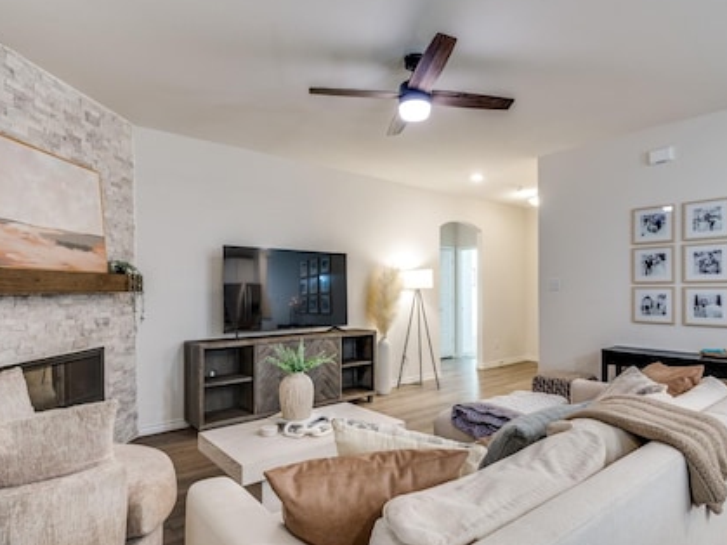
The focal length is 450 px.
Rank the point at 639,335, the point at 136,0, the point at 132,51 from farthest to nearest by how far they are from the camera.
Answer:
the point at 639,335, the point at 132,51, the point at 136,0

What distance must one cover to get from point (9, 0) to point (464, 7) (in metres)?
2.14

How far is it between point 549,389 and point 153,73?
362cm

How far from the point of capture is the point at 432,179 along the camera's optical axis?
217 inches

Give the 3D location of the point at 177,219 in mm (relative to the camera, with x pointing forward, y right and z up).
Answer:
(4059, -1648, 461)

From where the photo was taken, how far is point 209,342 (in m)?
3.95

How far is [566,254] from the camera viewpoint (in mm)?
4419

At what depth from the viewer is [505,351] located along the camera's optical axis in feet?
23.3

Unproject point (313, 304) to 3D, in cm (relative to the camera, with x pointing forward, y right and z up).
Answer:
(473, -52, -35)

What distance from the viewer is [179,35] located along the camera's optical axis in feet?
8.10

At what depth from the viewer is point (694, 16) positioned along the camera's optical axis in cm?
229

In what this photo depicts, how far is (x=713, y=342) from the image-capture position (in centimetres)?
353

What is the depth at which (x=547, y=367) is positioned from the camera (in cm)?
455

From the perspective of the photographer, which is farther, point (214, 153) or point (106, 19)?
point (214, 153)

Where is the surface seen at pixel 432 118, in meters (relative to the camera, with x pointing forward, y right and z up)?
(3.57, 0.54, 1.18)

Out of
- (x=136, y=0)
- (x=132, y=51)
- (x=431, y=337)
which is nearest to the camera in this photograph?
(x=136, y=0)

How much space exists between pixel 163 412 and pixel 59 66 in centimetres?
270

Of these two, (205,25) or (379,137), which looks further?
(379,137)

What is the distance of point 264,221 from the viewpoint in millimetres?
4594

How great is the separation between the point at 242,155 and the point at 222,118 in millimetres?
811

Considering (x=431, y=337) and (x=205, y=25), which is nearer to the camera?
(x=205, y=25)

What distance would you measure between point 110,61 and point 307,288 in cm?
259

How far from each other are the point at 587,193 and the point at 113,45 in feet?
12.9
